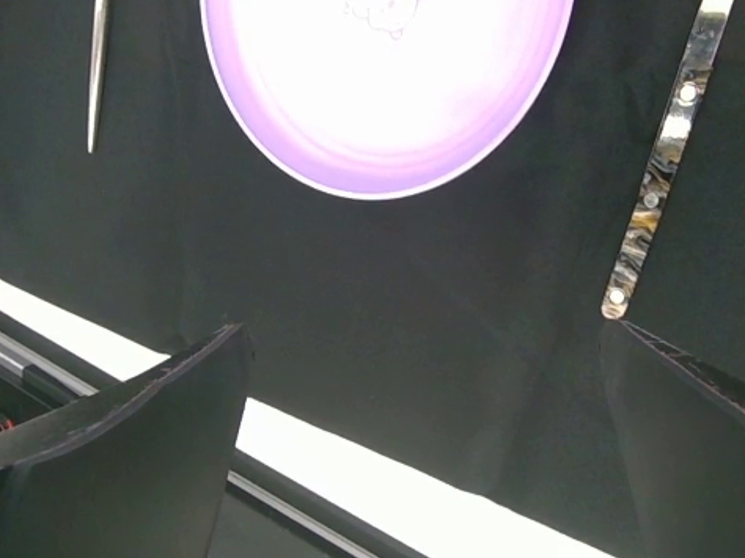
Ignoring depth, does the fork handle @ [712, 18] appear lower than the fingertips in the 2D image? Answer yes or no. no
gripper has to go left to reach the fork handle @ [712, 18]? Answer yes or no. no
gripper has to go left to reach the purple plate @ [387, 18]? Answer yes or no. yes
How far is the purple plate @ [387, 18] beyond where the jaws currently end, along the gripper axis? ~21.9 cm
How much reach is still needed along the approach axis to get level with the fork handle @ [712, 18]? ~16.4 cm
